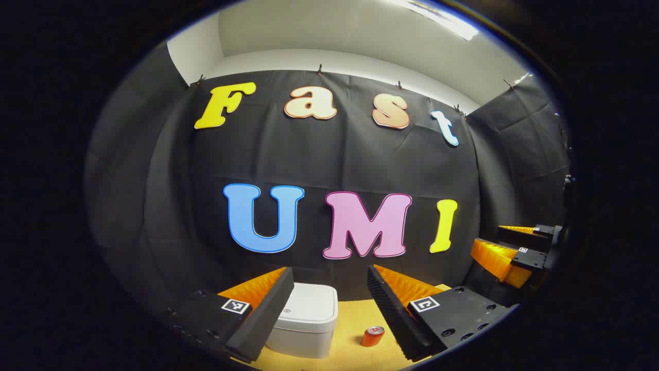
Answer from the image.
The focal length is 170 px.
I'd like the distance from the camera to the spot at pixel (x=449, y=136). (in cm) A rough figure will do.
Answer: Approx. 68 centimetres.
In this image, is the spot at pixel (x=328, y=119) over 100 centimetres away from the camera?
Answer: No.
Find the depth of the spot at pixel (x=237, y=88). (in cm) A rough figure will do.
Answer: Approx. 60 centimetres.
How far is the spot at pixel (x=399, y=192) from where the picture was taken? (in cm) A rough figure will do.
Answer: Approx. 63 centimetres.
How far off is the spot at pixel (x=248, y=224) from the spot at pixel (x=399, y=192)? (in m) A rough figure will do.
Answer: Approx. 0.62 metres.
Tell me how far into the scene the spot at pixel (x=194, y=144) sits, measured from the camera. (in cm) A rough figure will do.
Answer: Approx. 58 centimetres.
